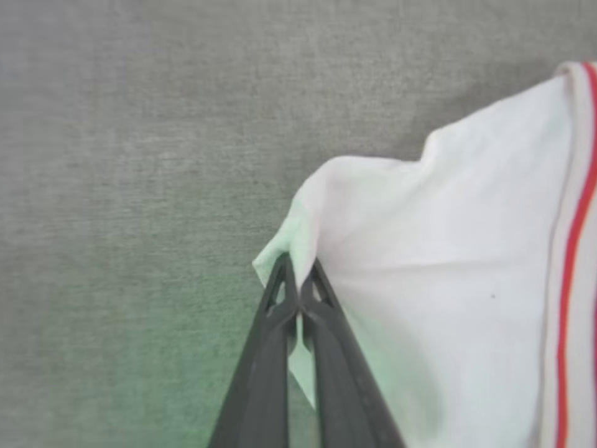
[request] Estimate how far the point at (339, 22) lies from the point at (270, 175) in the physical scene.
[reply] About 7.6 centimeters.
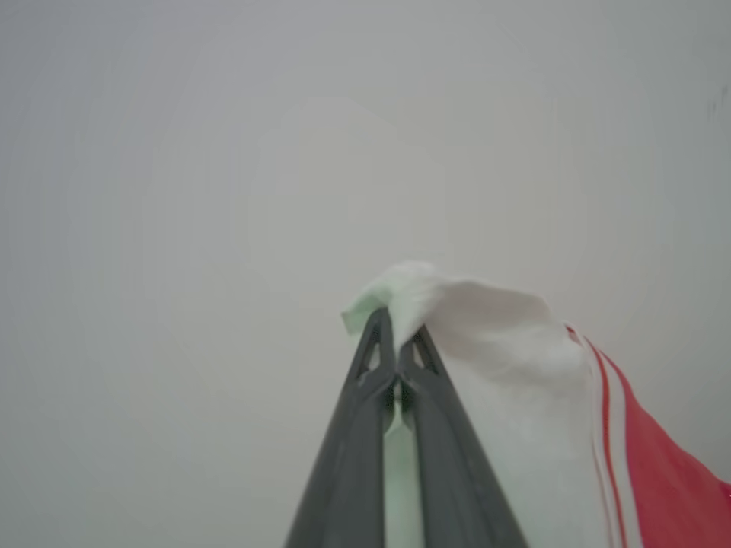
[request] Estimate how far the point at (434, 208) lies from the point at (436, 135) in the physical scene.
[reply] About 6.9 centimeters.
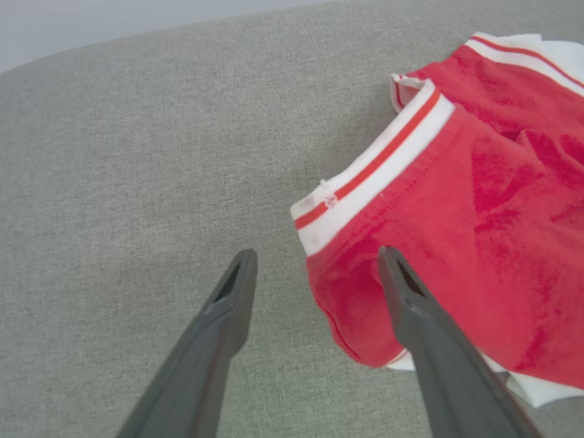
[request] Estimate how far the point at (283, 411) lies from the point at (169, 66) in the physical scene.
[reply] About 27.1 centimeters.
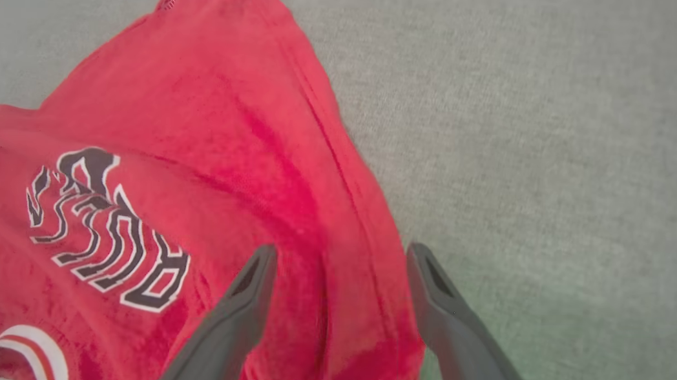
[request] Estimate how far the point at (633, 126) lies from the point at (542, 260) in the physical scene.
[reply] About 8.6 centimeters.
